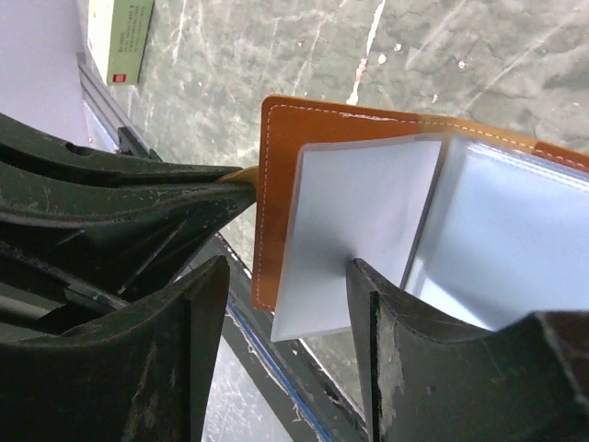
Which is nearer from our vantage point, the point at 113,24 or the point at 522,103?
the point at 522,103

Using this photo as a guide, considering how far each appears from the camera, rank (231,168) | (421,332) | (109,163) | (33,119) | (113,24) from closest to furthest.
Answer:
(421,332) < (109,163) < (231,168) < (113,24) < (33,119)

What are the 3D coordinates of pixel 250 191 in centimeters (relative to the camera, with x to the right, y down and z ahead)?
(-2.5, -1.3, 18.2)

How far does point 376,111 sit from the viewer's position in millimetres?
130

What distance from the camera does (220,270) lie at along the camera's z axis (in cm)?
13.6

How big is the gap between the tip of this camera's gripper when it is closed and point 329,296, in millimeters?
22

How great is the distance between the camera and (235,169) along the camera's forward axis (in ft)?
0.597

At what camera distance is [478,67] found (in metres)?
0.125

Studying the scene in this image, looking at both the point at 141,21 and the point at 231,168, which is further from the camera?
the point at 141,21

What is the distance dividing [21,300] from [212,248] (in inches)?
9.31

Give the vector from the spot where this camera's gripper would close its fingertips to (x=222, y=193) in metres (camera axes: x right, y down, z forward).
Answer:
(-0.034, -0.028, 0.018)

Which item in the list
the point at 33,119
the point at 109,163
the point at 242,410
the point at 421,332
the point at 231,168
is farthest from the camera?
the point at 33,119

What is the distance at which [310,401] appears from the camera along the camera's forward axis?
28.1 cm

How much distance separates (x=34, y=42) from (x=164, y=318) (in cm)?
60.6

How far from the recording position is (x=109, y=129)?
526 mm

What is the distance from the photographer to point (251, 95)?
233mm

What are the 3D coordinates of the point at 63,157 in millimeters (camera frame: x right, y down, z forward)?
(-84, -21, 126)

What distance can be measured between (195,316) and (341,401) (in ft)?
0.605

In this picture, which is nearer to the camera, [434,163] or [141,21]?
[434,163]

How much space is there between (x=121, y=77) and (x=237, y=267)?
0.762 feet

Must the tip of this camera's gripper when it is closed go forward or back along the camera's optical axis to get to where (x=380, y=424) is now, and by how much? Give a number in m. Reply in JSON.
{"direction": "back", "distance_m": 0.055}

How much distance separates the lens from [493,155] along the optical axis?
0.125 metres

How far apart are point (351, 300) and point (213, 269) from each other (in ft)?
0.178

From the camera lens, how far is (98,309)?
0.475 feet

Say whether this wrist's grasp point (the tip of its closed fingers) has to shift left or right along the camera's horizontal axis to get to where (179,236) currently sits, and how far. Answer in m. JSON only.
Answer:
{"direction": "left", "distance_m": 0.054}

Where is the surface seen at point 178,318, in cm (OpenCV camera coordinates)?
(-3.1, 2.5, 9.0)

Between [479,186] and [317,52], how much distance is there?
103 millimetres
